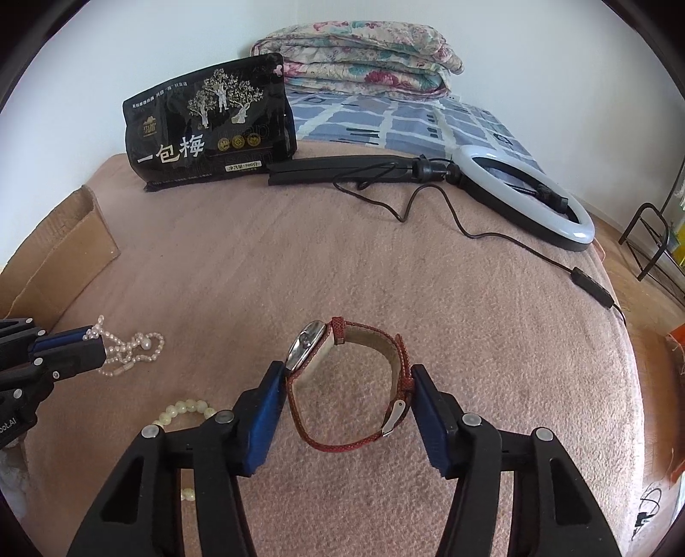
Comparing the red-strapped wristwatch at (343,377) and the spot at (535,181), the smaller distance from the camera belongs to the red-strapped wristwatch at (343,377).
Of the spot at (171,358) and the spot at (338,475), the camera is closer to the spot at (338,475).
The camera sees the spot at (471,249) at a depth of 218 millimetres.
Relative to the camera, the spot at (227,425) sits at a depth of 71 millimetres.
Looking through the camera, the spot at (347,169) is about 260 millimetres away.
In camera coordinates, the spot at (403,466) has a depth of 114 millimetres.
